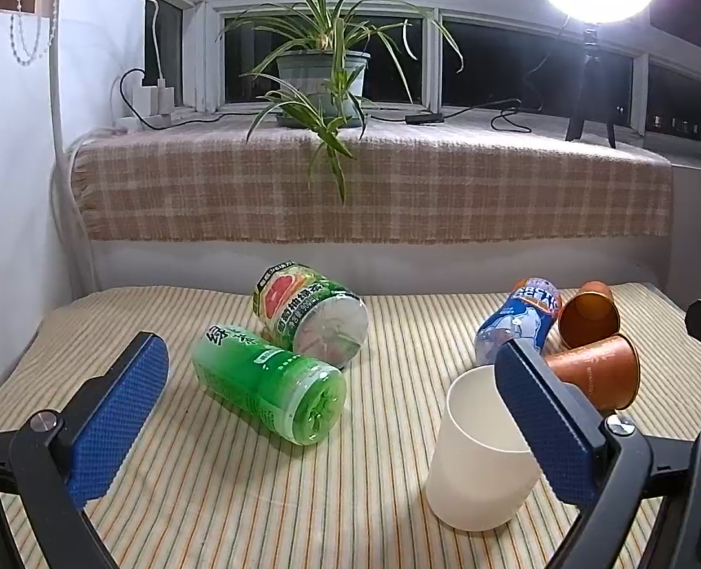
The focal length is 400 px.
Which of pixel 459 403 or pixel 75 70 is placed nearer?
pixel 459 403

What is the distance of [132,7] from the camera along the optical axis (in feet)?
1.692

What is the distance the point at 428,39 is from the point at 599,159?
2.596ft

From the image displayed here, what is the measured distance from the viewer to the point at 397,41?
3.390 feet

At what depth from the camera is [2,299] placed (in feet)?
1.073

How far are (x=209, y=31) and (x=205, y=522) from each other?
1.186m

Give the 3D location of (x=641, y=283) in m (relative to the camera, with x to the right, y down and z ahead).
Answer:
(0.472, 0.016, 0.519)

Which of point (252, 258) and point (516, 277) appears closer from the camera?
point (252, 258)

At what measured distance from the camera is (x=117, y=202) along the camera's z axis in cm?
44.9

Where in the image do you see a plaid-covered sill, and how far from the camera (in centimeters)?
(370, 179), 46.4 centimeters

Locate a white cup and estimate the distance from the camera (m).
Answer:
(477, 453), 0.179 m

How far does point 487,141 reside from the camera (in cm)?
47.1

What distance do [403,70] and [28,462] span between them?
1.257m

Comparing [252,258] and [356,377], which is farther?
[252,258]

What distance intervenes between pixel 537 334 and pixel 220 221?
1.250 feet

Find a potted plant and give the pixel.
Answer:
(322, 77)

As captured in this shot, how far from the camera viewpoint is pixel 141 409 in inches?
3.40

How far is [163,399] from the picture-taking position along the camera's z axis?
1.012 feet

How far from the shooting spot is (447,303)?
0.483 m

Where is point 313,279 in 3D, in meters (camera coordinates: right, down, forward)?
(-0.033, -0.005, 0.355)
